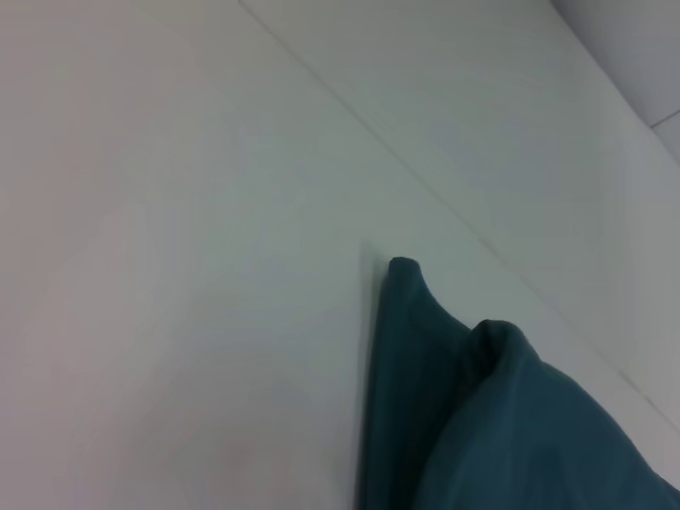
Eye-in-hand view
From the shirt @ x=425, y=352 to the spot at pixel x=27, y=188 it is 16.3 cm.
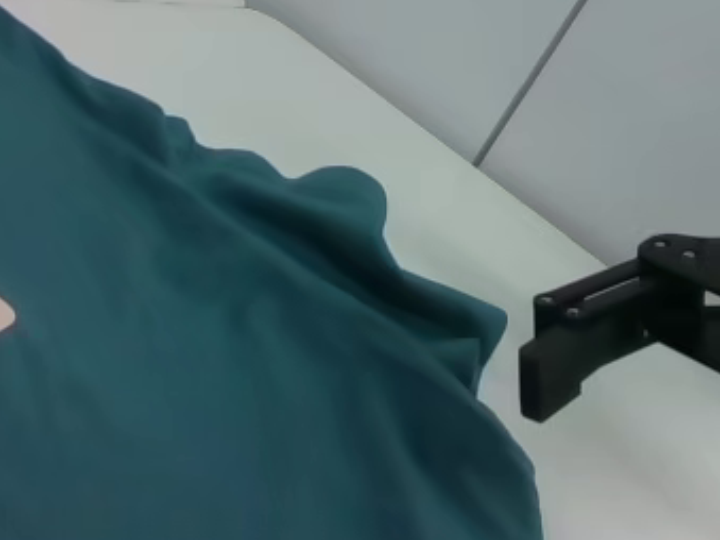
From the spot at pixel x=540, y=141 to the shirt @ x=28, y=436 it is 55.1 cm.
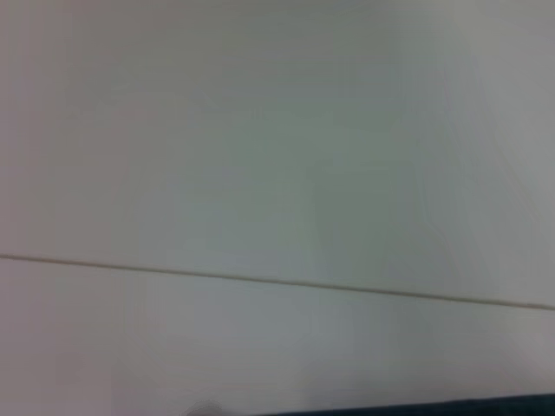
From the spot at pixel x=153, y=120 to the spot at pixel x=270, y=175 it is 9.5 cm.
